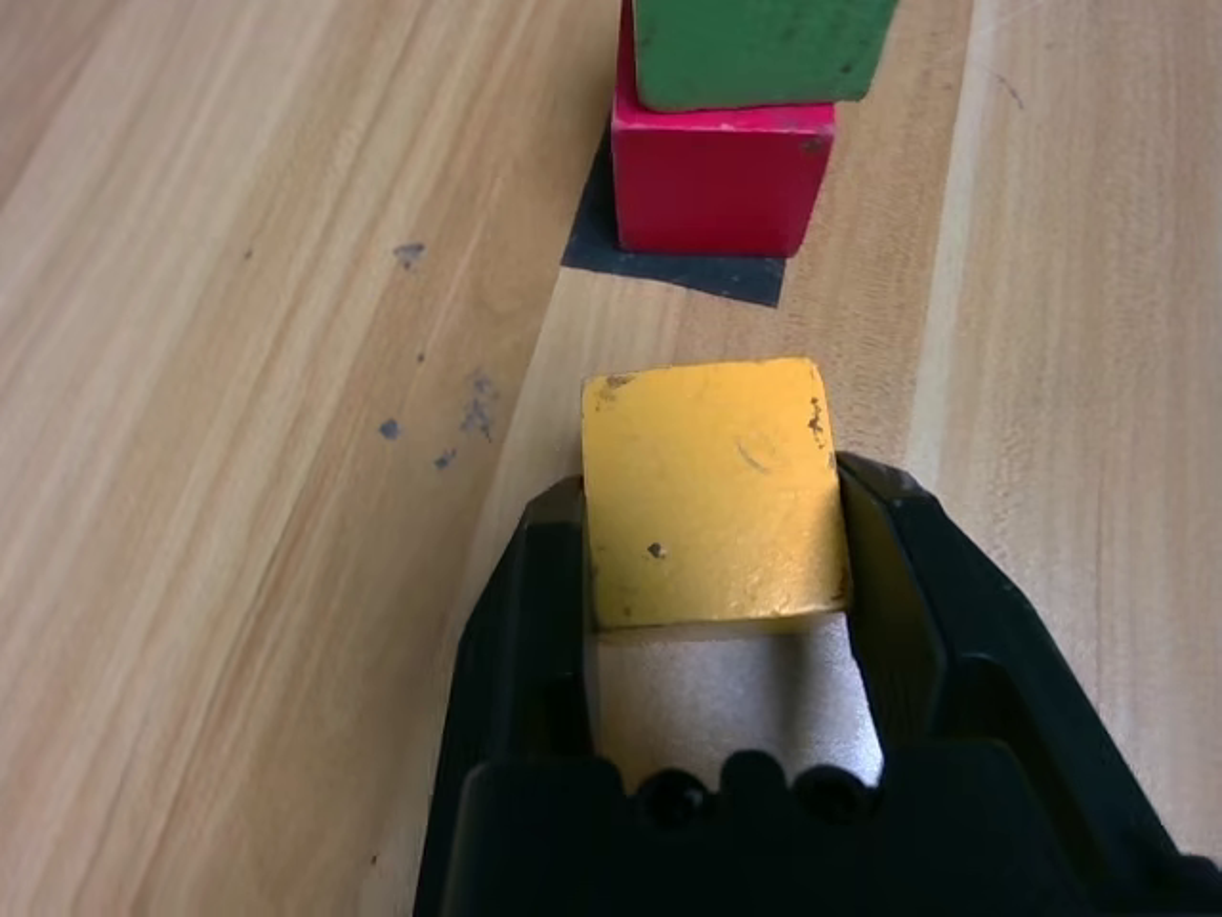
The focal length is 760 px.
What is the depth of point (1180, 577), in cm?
14.0
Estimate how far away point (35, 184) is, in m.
0.178
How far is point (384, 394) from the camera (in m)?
0.159
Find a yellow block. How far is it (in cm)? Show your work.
Pixel: (715, 520)
Opposite edges: (702, 365), (724, 624)
Size in pixels = sqrt((724 - 702)^2 + (624 - 365)^2) = 260 px
True size ≈ 4.2 cm
Depth = focal length * true size / size in pixels = 760 * 4.2 / 260 = 12.3 cm
